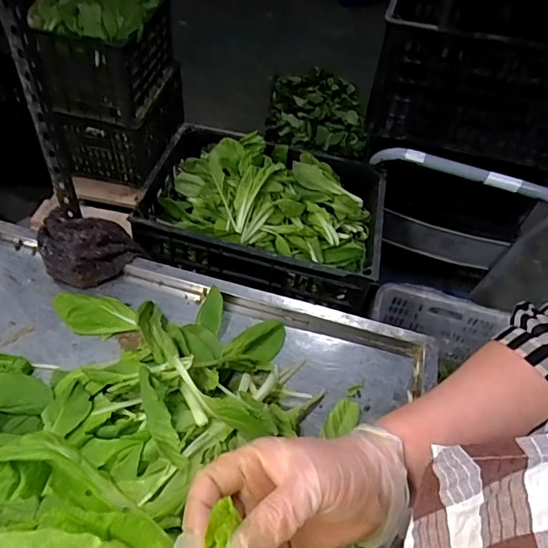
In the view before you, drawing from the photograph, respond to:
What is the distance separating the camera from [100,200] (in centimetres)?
165.0

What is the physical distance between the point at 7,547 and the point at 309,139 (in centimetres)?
134.9

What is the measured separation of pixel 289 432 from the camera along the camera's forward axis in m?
0.494

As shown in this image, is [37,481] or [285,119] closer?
[37,481]

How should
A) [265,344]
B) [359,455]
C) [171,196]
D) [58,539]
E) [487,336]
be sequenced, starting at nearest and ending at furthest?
[58,539] < [359,455] < [265,344] < [171,196] < [487,336]

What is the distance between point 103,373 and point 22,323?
152 mm

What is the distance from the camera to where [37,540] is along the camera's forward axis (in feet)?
0.702

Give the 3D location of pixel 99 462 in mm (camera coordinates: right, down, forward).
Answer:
(-168, 181, 452)

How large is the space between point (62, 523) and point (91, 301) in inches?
15.46

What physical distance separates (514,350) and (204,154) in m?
0.856

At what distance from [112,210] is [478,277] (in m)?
1.207

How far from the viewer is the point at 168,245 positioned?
904mm

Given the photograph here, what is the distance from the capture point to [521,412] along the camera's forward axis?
328mm

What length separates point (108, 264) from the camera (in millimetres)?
635

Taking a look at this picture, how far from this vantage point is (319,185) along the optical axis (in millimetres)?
950

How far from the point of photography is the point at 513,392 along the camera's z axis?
0.339 m

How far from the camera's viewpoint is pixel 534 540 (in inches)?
7.49

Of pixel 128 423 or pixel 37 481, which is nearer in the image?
pixel 37 481

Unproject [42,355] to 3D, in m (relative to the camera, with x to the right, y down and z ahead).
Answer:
(-0.284, 0.100, 0.579)

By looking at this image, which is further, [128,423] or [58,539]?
[128,423]

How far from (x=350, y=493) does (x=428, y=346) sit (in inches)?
14.16

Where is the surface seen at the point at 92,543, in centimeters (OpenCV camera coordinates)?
(-8.6, 12.8, 22.5)

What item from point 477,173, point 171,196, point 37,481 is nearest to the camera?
point 37,481
